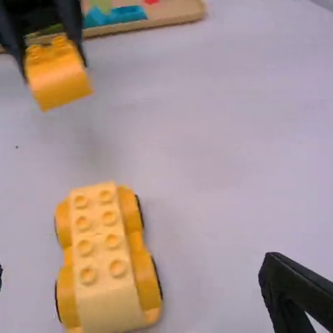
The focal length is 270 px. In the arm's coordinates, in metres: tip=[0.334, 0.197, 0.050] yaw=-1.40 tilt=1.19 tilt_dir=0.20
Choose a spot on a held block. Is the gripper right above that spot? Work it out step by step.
Held block: pixel (57, 75)
Spot straight below the gripper: (141, 316)
Error right in the picture ≈ -0.040 m
Error up in the picture ≈ 0.103 m
Picture right, in the arm's axes = (cos(yaw), sin(yaw)) = (cos(-1.40), sin(-1.40)) = (0.170, -0.985)
Picture up, in the arm's axes = (-sin(yaw), cos(yaw)) = (0.985, 0.170)
Move = error right × picture right + error up × picture up = -0.040 × (0.170, -0.985) + 0.103 × (0.985, 0.170) = (0.095, 0.057) m
Goal = tip + move = (0.334, 0.197) + (0.095, 0.057) = (0.429, 0.254) m
Length of the move = √(0.095² + 0.057²) = 0.111 m
Lined up (within 0.02 m)? 0.111 ≥ 0.02, so no
